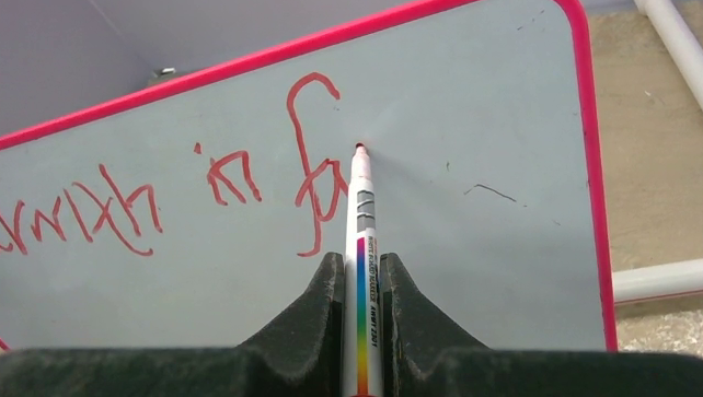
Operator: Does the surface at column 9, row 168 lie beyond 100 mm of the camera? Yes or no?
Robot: Yes
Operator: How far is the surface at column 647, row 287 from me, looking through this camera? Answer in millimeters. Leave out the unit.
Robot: 337
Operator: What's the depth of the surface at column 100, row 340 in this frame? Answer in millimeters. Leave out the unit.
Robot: 329
